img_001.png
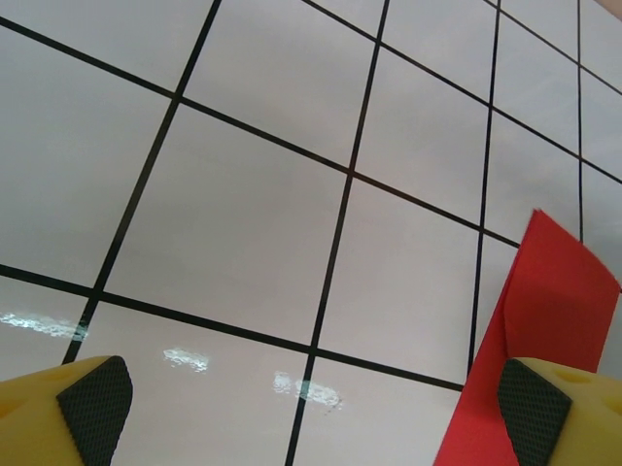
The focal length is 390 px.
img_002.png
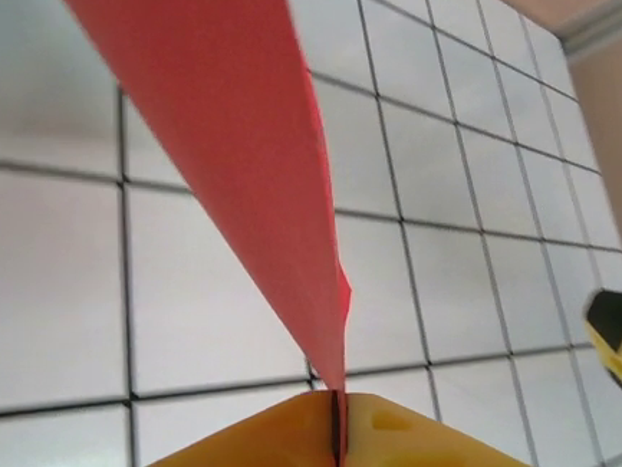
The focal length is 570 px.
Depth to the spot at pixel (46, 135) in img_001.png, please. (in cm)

roughly 16.2 cm

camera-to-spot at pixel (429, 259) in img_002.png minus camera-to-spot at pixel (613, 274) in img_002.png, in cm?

roughly -20.8 cm

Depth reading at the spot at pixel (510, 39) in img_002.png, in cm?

roughly 62.8 cm

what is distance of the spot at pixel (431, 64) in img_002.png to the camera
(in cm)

roughly 49.5 cm

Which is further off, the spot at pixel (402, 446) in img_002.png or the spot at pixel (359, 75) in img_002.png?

the spot at pixel (359, 75) in img_002.png

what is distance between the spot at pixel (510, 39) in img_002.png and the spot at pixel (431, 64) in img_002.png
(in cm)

roughly 19.2 cm

